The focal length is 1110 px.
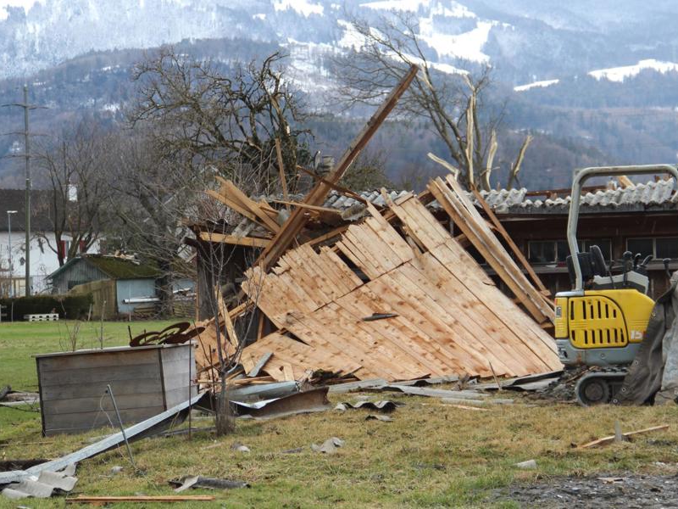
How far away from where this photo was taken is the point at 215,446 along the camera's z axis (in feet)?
36.6

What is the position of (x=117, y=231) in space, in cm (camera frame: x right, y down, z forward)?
(-1396, -147, 7006)

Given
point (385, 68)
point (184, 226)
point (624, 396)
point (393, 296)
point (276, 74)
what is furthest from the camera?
point (385, 68)

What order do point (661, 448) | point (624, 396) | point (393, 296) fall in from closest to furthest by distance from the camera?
point (661, 448) → point (624, 396) → point (393, 296)

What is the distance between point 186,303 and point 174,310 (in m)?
14.0

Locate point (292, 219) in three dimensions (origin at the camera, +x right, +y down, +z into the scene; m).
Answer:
(-0.85, -0.64, 20.33)

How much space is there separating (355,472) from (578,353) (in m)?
5.09

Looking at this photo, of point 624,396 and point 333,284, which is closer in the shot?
point 624,396

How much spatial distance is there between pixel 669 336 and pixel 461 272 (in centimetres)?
610

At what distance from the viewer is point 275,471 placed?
972 centimetres

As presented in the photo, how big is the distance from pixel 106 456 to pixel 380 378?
672cm

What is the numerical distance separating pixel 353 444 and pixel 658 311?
453cm

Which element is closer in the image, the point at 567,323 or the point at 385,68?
the point at 567,323

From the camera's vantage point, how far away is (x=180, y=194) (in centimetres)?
3753

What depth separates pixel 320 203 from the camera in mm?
21259

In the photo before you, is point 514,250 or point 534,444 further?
point 514,250

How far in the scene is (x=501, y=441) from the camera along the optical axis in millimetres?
10826

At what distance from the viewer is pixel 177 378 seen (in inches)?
522

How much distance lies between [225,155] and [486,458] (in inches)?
1217

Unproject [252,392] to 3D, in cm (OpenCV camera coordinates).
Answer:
(-118, 188, 1512)

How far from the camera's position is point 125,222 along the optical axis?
205 ft

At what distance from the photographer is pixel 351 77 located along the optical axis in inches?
2016

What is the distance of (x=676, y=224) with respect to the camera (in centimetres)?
1922
